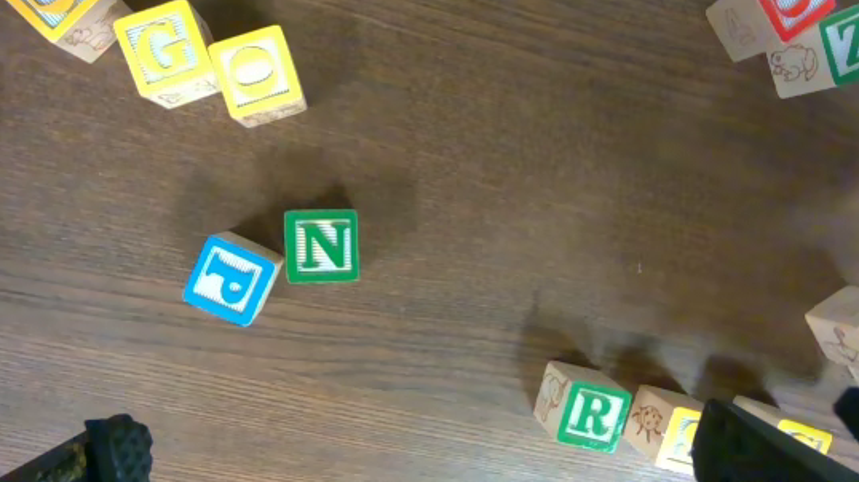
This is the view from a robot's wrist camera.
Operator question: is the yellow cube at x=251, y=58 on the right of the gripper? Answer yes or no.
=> no
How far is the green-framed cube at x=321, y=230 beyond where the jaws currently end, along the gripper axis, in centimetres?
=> approx. 12.8cm
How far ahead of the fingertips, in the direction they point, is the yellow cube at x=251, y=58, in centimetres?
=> approx. 14.9cm
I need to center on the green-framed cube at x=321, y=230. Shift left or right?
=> left
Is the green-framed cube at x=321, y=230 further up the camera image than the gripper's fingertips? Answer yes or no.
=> yes
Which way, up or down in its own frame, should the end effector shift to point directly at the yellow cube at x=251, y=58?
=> up
